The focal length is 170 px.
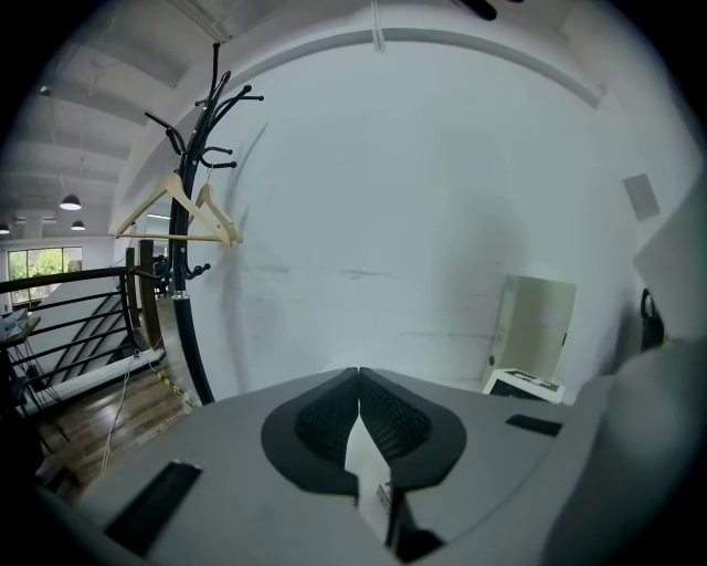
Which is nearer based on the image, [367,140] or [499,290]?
[499,290]

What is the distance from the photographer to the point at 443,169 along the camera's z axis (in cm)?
36.2

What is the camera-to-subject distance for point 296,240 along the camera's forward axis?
1.550 ft

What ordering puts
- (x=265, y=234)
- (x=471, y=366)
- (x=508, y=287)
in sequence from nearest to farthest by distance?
(x=508, y=287) → (x=471, y=366) → (x=265, y=234)

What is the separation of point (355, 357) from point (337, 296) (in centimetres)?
18.6

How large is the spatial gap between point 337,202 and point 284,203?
0.584ft

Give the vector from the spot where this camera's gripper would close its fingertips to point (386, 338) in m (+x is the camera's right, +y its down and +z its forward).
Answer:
(0.074, 0.095, 0.329)

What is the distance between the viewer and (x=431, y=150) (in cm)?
36.2

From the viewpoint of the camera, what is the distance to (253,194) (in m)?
0.495

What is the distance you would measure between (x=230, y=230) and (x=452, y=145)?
0.595 m

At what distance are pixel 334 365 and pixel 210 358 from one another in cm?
71.3

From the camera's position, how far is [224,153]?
516 millimetres

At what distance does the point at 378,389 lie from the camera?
0.085 meters

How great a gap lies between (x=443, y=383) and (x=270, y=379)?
61.4cm

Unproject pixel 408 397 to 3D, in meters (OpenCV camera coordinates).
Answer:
(0.025, 0.054, 0.070)

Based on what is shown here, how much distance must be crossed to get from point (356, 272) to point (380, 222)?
14.4 cm

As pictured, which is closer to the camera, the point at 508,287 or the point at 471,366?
the point at 508,287

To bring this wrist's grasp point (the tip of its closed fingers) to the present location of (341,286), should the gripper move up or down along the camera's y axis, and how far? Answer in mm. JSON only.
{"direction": "up", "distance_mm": 46}

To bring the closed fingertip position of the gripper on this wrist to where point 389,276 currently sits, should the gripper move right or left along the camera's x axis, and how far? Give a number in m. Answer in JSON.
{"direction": "right", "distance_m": 0.078}

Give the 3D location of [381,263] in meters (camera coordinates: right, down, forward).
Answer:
(0.066, -0.053, 0.423)

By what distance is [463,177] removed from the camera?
0.353 m

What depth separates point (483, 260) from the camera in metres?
0.365

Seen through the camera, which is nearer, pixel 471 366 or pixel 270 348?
pixel 471 366

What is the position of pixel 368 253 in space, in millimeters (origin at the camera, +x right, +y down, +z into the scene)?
(33, -80, 429)

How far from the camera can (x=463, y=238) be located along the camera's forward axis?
372 millimetres

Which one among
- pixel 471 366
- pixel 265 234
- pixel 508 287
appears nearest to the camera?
pixel 508 287

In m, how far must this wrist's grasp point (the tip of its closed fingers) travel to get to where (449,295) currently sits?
0.364
